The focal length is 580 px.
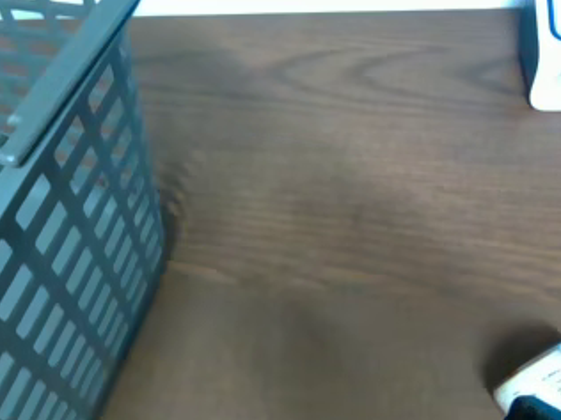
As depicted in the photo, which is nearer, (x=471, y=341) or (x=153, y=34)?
(x=471, y=341)

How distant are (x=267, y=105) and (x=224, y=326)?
243 millimetres

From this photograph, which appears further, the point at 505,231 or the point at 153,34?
the point at 153,34

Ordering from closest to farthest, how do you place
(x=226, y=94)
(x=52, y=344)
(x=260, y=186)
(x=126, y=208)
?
1. (x=52, y=344)
2. (x=126, y=208)
3. (x=260, y=186)
4. (x=226, y=94)

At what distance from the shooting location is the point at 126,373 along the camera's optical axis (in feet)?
1.456

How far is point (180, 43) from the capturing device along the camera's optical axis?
2.154ft

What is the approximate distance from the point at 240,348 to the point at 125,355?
0.299 feet

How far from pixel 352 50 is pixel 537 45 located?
17.7cm

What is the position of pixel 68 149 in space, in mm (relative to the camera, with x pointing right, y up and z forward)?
(-103, 29, 271)

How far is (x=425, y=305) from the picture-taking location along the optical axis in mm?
464

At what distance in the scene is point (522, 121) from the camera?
561 mm

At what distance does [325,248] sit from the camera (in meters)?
0.497

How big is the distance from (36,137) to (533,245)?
1.338 ft

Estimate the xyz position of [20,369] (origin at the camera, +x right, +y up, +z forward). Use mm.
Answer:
(-131, -80, 275)

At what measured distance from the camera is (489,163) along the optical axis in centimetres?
53.6

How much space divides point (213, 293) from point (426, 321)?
17.1 centimetres

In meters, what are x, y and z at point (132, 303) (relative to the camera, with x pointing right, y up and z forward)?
(-0.109, -0.069, 0.411)

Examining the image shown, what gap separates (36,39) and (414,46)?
1.306 ft

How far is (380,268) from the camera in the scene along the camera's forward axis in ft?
1.589

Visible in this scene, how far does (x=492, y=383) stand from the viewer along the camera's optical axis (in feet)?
1.403

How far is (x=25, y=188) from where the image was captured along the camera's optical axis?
0.712 feet

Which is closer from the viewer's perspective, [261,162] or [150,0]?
[261,162]

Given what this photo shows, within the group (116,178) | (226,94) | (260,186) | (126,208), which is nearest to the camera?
(116,178)
